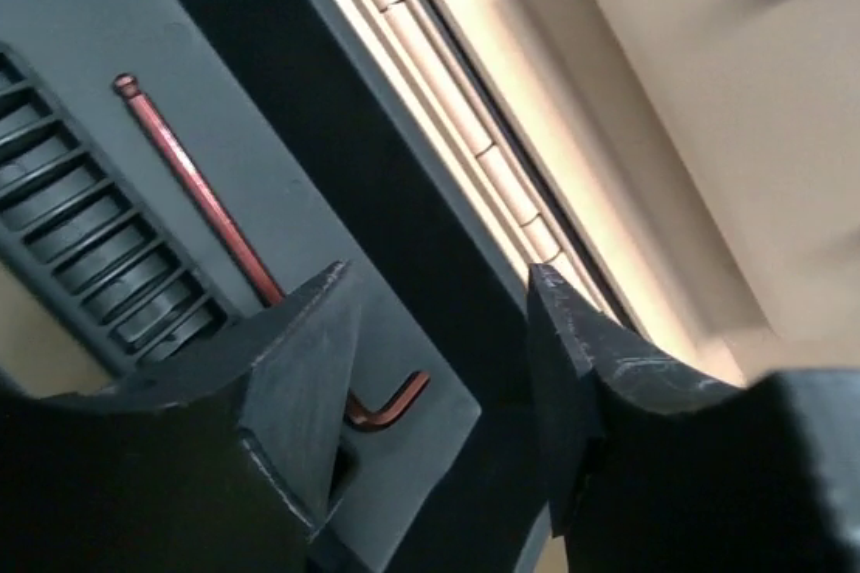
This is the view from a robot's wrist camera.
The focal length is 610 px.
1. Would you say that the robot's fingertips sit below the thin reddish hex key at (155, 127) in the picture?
Yes.
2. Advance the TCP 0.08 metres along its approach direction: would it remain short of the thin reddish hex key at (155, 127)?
no
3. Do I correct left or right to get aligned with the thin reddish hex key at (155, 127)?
Hmm, left.
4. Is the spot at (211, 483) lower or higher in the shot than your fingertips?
The spot at (211, 483) is lower in the shot.
